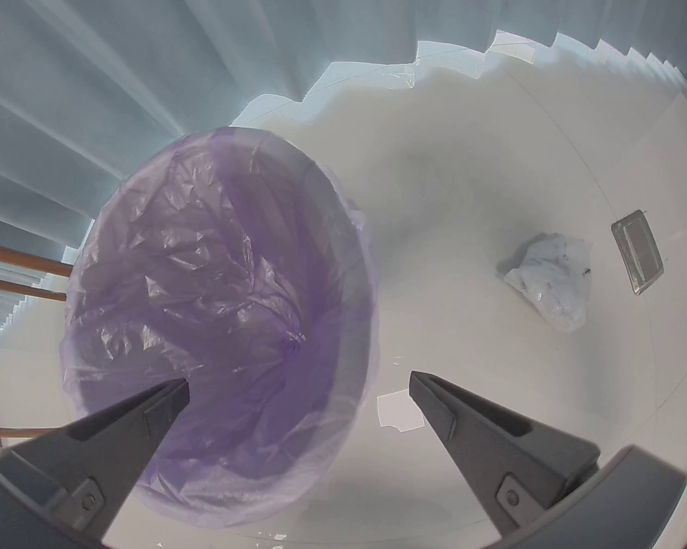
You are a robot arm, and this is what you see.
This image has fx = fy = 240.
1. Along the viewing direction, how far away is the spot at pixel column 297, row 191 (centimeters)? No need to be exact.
10
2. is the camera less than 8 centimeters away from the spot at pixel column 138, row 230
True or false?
False
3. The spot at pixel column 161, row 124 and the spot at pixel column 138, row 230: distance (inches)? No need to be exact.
17
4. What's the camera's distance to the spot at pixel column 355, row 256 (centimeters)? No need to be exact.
9
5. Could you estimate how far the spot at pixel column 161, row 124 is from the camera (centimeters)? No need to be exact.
37
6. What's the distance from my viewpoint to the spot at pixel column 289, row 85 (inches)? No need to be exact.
14
